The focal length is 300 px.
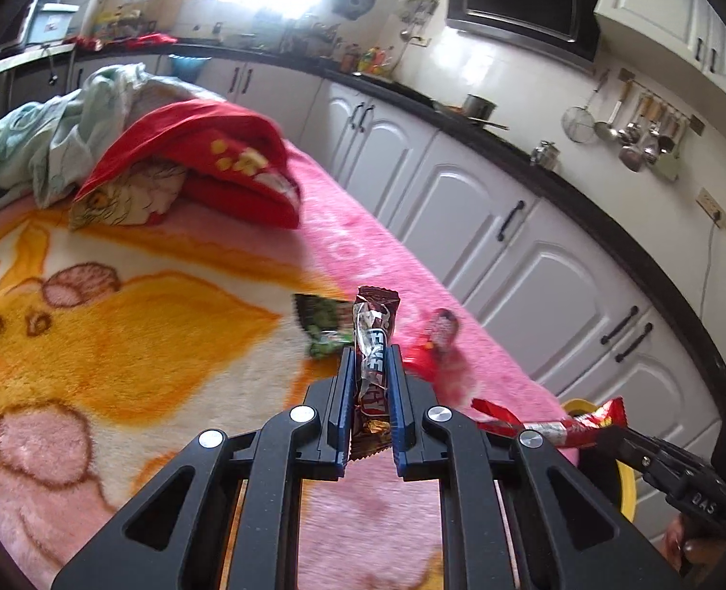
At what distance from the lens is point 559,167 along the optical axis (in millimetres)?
977

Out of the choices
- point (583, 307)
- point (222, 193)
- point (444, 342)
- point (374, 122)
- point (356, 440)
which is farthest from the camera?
point (374, 122)

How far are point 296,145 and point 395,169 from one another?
0.765m

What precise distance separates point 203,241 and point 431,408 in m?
0.255

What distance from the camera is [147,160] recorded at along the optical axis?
0.226 metres

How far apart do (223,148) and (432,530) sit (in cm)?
35.0

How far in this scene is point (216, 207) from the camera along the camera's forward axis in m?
0.282

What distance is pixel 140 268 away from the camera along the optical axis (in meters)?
0.196

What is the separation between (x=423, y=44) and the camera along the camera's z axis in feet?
4.325

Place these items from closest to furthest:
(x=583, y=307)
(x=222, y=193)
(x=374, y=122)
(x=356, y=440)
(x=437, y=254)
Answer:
(x=356, y=440) → (x=222, y=193) → (x=583, y=307) → (x=437, y=254) → (x=374, y=122)

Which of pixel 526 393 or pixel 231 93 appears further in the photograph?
pixel 231 93

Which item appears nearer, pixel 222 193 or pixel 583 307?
pixel 222 193

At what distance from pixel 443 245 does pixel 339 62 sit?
4.917 ft

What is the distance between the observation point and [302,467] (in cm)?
6.8

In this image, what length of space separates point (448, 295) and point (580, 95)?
1.254 m

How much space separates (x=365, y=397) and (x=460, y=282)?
80.9cm

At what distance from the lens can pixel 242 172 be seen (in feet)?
0.802

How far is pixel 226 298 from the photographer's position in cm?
21.8

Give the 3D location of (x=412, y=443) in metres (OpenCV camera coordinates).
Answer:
(0.013, 0.041, 0.073)

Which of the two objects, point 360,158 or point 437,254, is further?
point 360,158

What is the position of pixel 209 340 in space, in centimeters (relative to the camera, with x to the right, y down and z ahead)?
(-10.7, 3.2, 18.6)

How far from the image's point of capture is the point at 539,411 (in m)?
0.263

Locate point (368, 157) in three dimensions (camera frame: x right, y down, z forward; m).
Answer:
(0.022, -0.540, 1.082)
